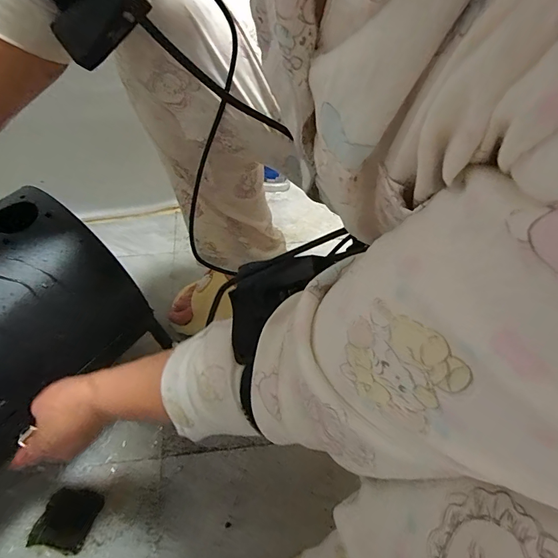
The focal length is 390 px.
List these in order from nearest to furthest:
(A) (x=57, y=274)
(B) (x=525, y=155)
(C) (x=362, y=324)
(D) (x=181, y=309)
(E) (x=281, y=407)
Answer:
(B) (x=525, y=155) → (C) (x=362, y=324) → (E) (x=281, y=407) → (A) (x=57, y=274) → (D) (x=181, y=309)

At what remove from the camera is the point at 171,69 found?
1.200ft

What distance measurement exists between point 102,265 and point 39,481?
0.332 meters

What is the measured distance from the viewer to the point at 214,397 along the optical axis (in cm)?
26.6

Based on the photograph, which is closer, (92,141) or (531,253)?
(531,253)

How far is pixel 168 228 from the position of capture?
84.5 cm

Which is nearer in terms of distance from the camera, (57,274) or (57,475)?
(57,274)

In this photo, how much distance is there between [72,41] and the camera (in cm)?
29.2

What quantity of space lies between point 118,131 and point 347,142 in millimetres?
783

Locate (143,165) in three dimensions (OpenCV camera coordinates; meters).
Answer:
(-0.291, -0.245, 0.849)

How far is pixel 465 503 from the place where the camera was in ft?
0.416

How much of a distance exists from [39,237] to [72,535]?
1.269ft

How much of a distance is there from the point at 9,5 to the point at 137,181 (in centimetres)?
58.5

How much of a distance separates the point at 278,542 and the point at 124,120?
79.2cm

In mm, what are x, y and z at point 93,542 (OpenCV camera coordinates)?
(-239, 340, 506)

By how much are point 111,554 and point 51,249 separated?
39.1cm

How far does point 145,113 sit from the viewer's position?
0.429m

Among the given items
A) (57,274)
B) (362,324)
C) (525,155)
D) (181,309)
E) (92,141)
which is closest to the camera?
(525,155)

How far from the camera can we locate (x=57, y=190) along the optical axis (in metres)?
0.775

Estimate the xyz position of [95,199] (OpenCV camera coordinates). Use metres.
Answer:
(-0.381, -0.166, 0.821)

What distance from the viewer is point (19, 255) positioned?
40.9cm

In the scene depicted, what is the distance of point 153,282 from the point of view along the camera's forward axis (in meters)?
0.770

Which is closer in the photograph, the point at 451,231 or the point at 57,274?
the point at 451,231
